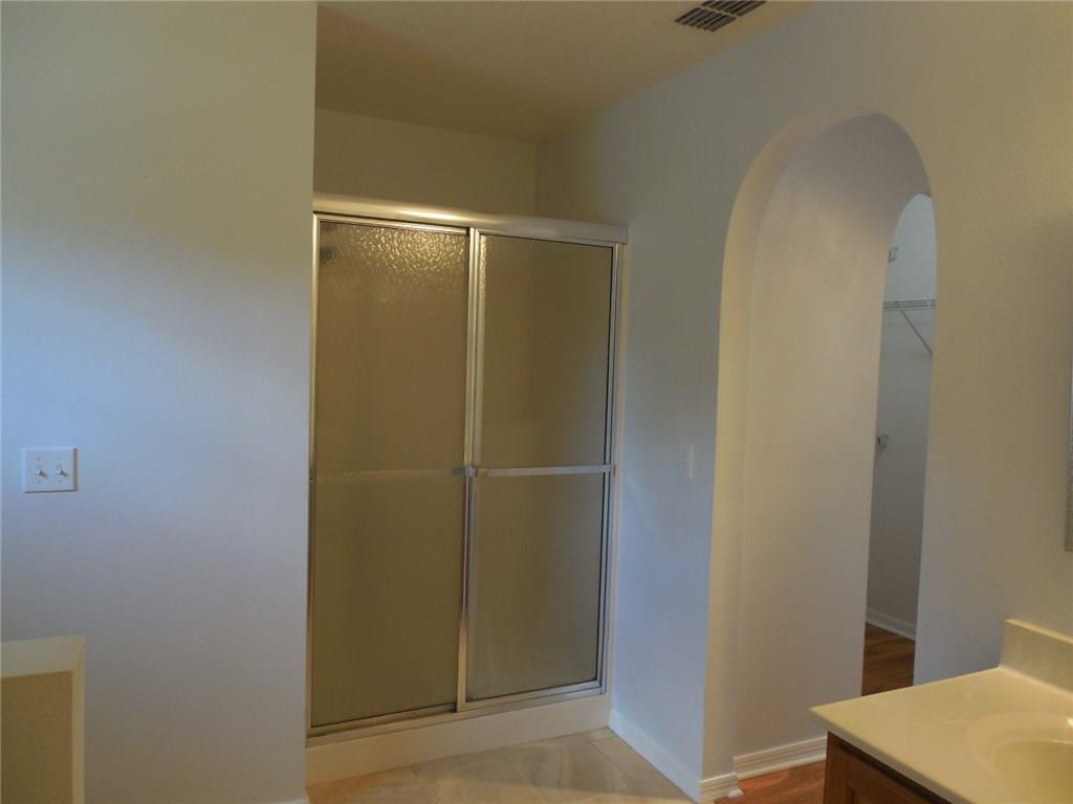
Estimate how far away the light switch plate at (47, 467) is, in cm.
202.0
